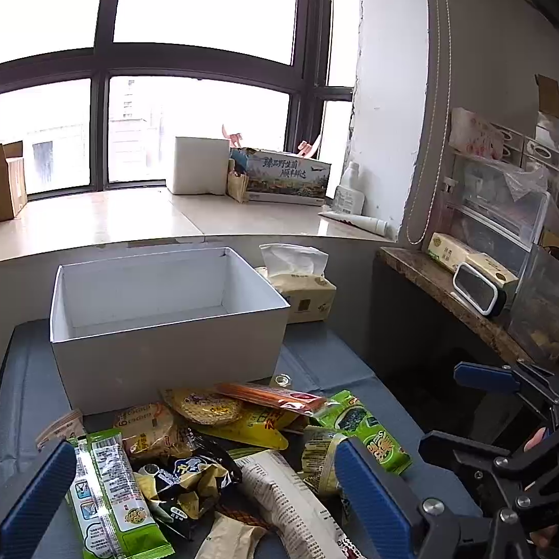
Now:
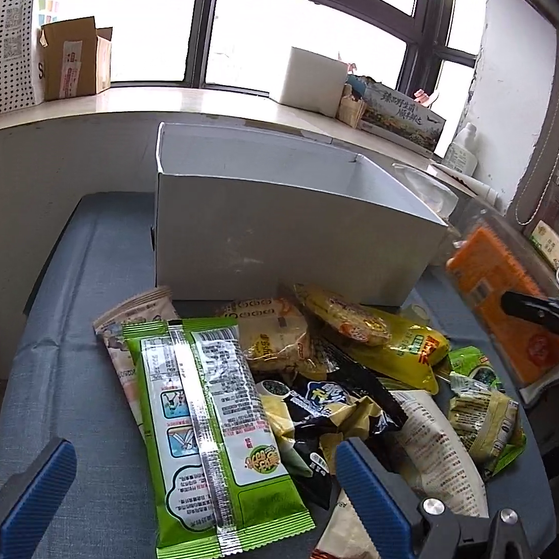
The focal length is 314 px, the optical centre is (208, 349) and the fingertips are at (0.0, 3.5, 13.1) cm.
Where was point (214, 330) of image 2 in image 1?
[104, 440]
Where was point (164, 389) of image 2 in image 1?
[77, 482]
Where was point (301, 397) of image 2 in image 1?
[165, 472]
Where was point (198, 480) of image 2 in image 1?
[99, 530]
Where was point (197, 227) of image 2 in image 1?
[86, 370]
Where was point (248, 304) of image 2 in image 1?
[134, 412]
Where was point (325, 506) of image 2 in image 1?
[188, 539]
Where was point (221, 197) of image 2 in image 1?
[99, 349]
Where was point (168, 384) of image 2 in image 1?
[78, 478]
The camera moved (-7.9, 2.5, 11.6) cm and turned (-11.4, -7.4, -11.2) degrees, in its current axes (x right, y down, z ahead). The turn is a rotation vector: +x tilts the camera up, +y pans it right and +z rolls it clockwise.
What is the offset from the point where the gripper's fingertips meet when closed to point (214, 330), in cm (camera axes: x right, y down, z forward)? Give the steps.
Match in image 1: (104, 440)
Lens distortion: too large to triangulate
Depth by eye ≈ 20.7 cm
Right of the camera = (x − centre x) × depth ÷ focal length = (214 − 208) × 20.7 ÷ 314 = 0.4 cm
Down from the camera = (y − centre y) × depth ÷ focal length = (330 − 349) × 20.7 ÷ 314 = -1.3 cm
Offset = (right, down, depth) − fingertips = (0.4, -1.3, 20.7) − (0.0, 3.5, 13.1) = (0.4, -4.8, 7.6) cm
Is that point where the fingertips would close? no
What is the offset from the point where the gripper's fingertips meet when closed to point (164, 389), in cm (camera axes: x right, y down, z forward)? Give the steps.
Match in image 1: (77, 482)
Lens distortion: too large to triangulate
Depth by eye ≈ 17.2 cm
Right of the camera = (x − centre x) × depth ÷ focal length = (164 − 208) × 17.2 ÷ 314 = -2.4 cm
Down from the camera = (y − centre y) × depth ÷ focal length = (389 − 349) × 17.2 ÷ 314 = 2.2 cm
Offset = (right, down, depth) − fingertips = (-2.4, 2.2, 17.2) − (0.0, 3.5, 13.1) = (-2.4, -1.3, 4.1) cm
Is that point where the fingertips would close? no
